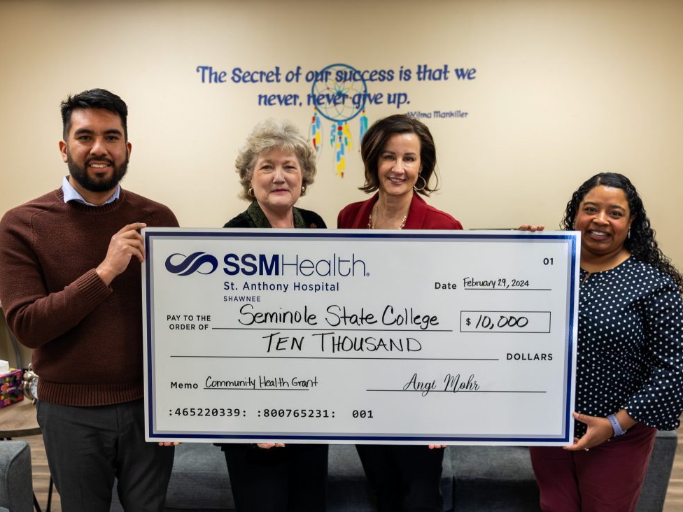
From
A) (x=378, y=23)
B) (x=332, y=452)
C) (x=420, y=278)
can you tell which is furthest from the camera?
(x=378, y=23)

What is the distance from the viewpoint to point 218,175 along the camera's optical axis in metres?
4.00

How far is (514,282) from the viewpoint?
1419 millimetres

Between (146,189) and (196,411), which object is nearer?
(196,411)

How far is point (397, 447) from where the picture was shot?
154 centimetres

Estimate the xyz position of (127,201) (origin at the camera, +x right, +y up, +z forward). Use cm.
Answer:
(-61, 15, 147)

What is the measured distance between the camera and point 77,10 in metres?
3.83

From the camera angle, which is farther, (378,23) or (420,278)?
(378,23)

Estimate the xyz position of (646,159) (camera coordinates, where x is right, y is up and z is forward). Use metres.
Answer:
(2.26, 0.71, 3.81)

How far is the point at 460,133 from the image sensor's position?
384cm

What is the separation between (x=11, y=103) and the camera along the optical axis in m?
3.97

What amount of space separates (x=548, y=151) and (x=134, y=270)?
329 cm

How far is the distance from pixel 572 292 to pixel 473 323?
28 centimetres

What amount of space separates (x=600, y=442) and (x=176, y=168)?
3.45 meters

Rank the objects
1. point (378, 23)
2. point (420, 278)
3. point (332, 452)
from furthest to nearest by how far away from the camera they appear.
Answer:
point (378, 23) > point (332, 452) > point (420, 278)

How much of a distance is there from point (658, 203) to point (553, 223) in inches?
30.7

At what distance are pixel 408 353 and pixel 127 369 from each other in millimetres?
774

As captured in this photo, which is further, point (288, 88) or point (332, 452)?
point (288, 88)

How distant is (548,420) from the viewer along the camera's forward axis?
1.45 meters

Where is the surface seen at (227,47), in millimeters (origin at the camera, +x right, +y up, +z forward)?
(-840, 1538, 3824)

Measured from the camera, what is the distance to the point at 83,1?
150 inches

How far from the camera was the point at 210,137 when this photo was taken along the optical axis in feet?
12.9

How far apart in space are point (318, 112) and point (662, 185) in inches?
103
